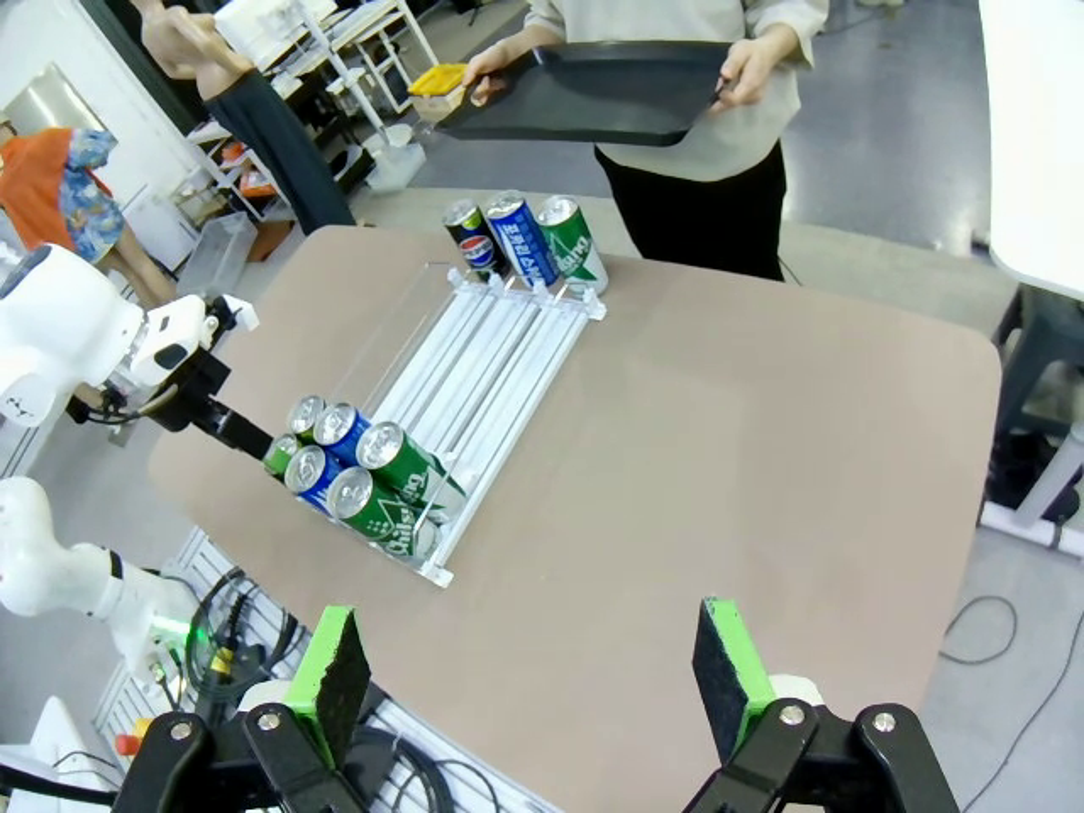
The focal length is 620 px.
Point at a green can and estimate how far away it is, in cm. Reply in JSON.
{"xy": [563, 224], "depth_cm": 66.7}
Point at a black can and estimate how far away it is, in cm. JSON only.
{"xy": [464, 221], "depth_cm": 76.2}
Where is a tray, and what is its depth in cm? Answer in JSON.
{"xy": [637, 94], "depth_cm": 65.5}
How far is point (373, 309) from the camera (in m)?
0.925
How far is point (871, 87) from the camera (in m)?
2.144
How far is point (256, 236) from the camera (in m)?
3.105
